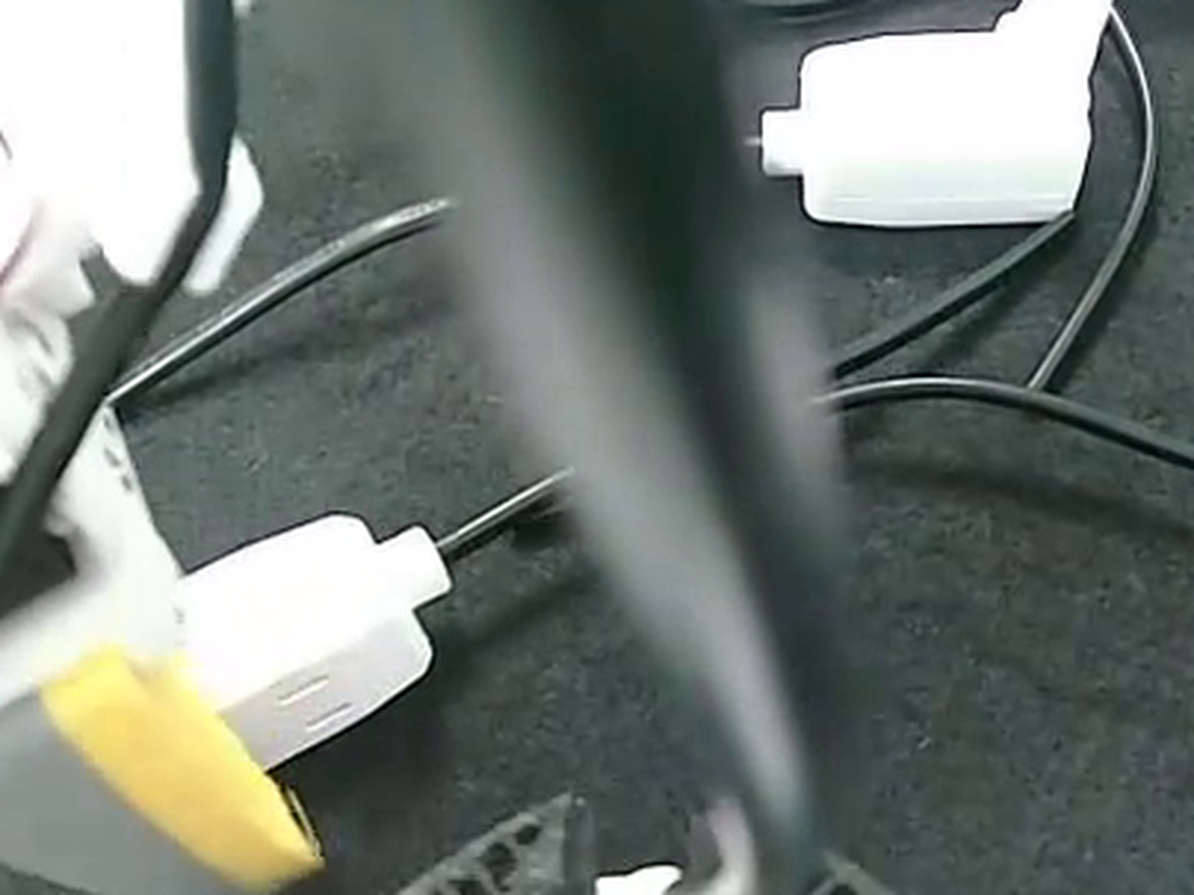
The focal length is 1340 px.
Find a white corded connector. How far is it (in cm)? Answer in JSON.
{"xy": [914, 131], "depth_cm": 22.2}
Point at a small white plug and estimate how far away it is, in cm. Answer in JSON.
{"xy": [305, 636], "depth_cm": 18.2}
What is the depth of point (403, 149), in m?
0.245
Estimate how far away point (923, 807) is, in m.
0.193
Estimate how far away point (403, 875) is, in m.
0.193
